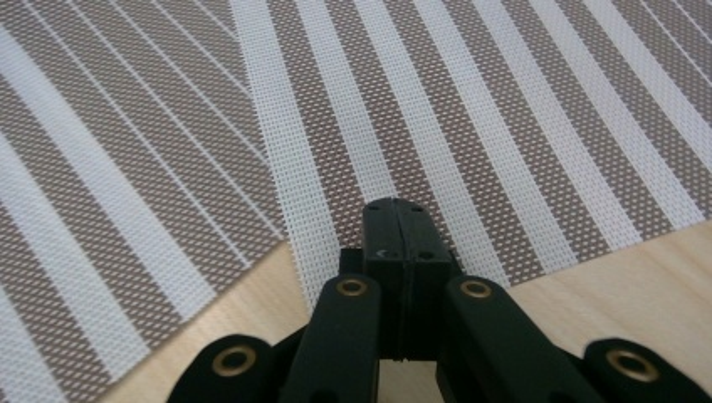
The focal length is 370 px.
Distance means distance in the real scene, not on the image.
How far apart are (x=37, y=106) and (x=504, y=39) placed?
6.98 inches

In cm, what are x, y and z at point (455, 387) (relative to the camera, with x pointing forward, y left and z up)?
(6.9, -1.9, -3.5)

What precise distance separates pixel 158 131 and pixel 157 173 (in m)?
0.016

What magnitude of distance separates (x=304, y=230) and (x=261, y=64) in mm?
68

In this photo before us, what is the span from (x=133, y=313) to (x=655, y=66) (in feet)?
0.662

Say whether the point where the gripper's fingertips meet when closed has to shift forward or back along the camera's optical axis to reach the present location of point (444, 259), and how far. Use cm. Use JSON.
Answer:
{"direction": "back", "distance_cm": 3.9}

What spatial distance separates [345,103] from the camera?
13.2 cm

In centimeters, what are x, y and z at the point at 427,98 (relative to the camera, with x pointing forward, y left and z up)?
(13.3, -2.7, 3.8)

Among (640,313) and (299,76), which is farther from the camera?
(299,76)

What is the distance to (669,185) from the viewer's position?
12.1 centimetres

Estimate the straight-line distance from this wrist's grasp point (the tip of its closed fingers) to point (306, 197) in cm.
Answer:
2.7

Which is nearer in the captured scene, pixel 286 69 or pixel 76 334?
pixel 76 334

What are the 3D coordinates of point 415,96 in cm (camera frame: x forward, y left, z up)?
(13.3, -2.2, 3.9)

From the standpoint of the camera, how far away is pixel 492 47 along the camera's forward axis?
0.142 m

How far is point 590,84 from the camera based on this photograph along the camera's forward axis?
136mm

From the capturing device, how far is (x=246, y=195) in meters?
0.119

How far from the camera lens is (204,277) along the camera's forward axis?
10.9 cm

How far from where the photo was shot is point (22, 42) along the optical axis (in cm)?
14.3

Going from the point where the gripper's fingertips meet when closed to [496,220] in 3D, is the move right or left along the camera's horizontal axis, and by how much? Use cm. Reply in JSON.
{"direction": "right", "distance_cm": 3.6}

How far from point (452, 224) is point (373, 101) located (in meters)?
0.052

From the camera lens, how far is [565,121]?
0.427 feet

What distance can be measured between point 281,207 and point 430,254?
59mm

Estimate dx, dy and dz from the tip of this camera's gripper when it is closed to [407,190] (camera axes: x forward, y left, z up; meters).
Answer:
(0.008, -0.008, 0.012)

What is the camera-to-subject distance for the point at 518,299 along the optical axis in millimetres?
108
